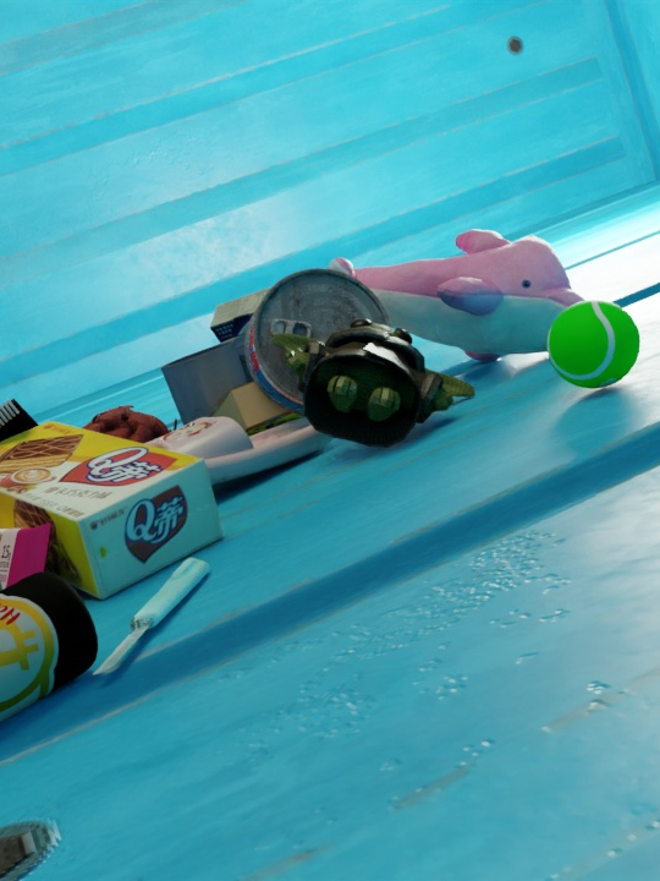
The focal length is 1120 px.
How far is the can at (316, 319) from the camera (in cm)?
103.1
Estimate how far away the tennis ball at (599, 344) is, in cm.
82.3
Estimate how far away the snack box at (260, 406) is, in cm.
110.2
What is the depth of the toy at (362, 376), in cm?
93.1
